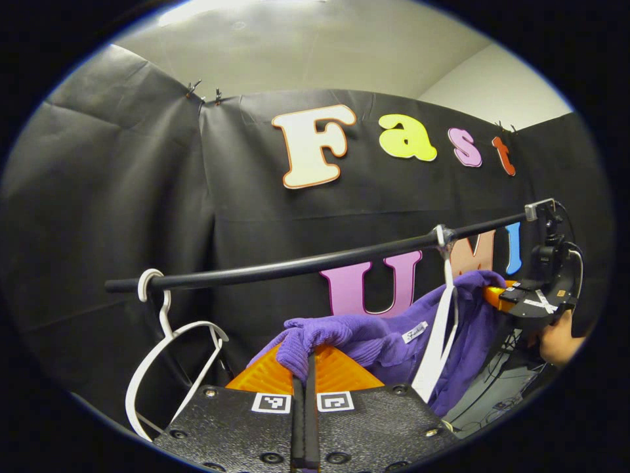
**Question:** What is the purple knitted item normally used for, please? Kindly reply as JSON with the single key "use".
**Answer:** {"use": "wearing to keep warm"}

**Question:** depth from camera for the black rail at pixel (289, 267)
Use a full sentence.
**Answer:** The black rail at pixel (289, 267) is at a depth of 18.5cm.

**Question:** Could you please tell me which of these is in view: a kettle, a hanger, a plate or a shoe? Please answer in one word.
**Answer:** Hanger

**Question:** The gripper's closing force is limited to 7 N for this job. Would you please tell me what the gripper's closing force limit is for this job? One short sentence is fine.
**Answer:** The closing force limit is 7 N.

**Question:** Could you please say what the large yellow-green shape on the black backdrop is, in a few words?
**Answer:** A letter "a"

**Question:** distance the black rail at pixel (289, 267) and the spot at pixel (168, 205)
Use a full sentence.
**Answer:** The distance separating the black rail at pixel (289, 267) and the spot at pixel (168, 205) is roughly 37.0cm.

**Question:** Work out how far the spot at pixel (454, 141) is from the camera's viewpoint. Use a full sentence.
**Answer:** The spot at pixel (454, 141) is at a depth of 63.5cm.

